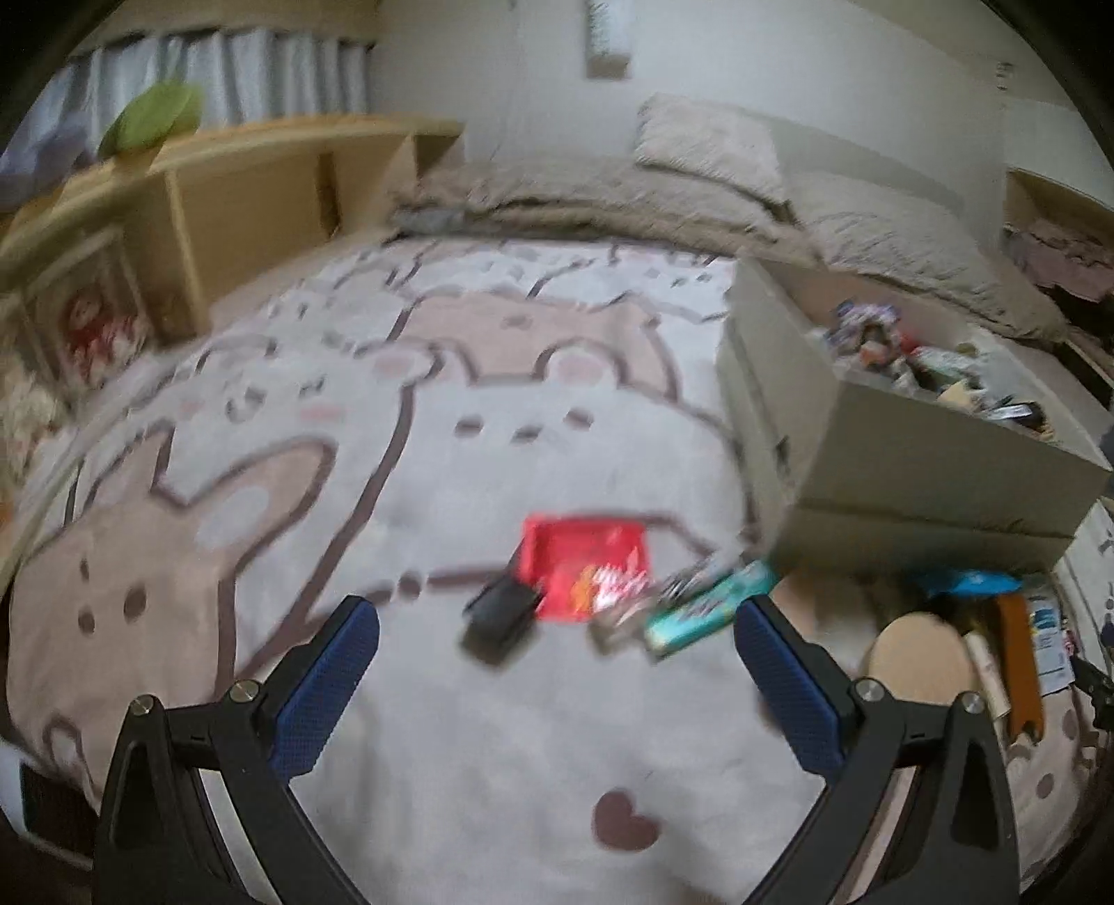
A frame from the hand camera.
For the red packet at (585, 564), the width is 2.6 inches.
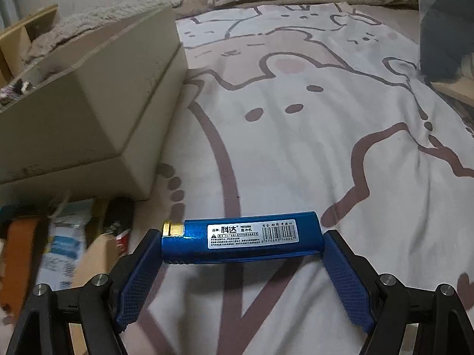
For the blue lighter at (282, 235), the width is 0.9 inches.
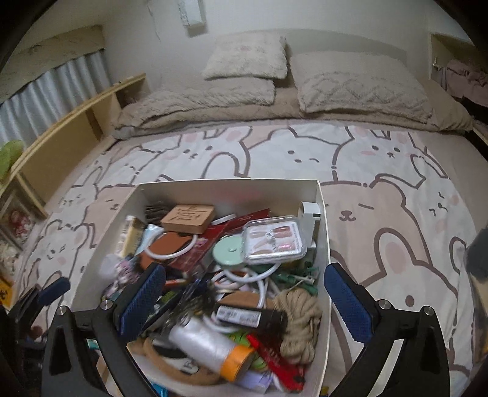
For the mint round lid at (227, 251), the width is 1.4 inches.
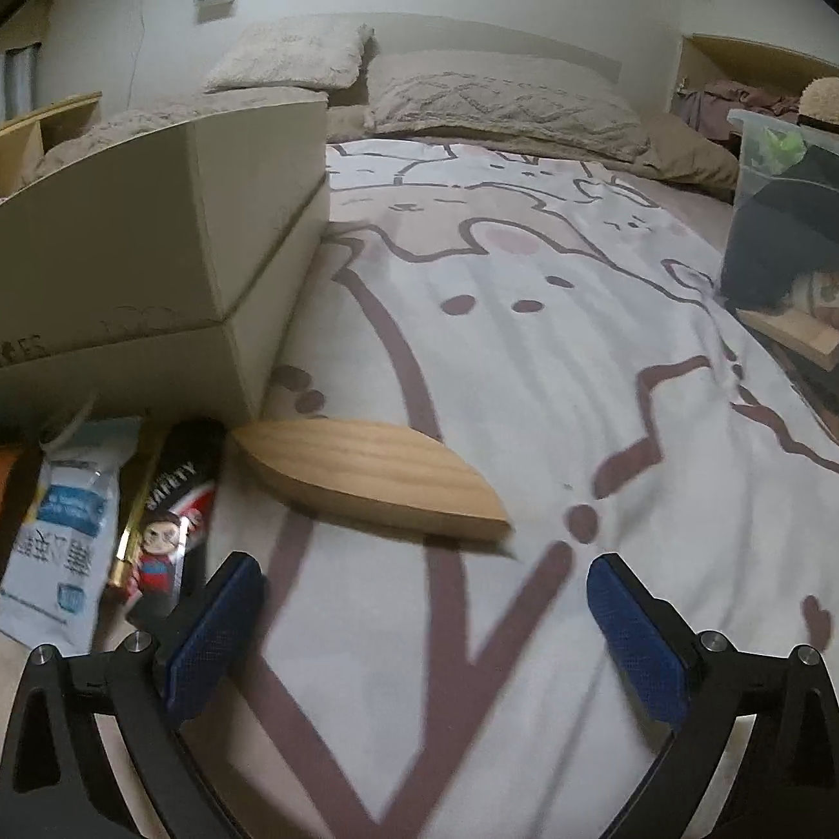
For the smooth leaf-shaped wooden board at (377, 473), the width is 1.3 inches.
